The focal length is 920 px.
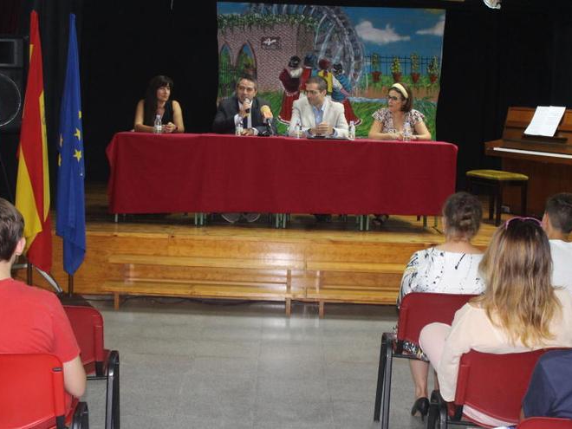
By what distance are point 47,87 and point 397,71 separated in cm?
375

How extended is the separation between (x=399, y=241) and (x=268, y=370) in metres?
1.98

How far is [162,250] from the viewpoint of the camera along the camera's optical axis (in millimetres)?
6329

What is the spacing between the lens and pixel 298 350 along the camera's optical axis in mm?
5179

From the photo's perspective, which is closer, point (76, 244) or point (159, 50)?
point (76, 244)

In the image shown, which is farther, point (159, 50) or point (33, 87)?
point (159, 50)

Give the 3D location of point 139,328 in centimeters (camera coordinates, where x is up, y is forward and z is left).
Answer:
(-70, 555, 89)

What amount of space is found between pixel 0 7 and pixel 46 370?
15.2 feet

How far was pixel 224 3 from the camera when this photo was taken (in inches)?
379

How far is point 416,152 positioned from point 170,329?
2.32 metres

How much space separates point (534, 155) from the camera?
7900 millimetres

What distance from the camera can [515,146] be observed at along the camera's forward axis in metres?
8.26

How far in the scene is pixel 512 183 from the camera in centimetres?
765

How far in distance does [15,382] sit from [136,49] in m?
8.22

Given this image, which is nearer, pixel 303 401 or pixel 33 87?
pixel 303 401

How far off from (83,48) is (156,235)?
14.6 feet

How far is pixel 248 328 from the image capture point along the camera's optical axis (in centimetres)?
565

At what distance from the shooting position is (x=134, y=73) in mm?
10283

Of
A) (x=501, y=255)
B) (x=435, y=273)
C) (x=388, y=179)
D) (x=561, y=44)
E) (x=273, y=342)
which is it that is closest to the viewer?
(x=501, y=255)

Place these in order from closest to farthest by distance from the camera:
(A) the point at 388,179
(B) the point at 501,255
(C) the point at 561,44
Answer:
(B) the point at 501,255
(A) the point at 388,179
(C) the point at 561,44

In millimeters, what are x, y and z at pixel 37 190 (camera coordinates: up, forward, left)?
(145, 5455, 1488)

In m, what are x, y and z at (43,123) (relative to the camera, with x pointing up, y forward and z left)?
(0.55, 5.50, 1.46)

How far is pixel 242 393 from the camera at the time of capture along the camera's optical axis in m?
4.39
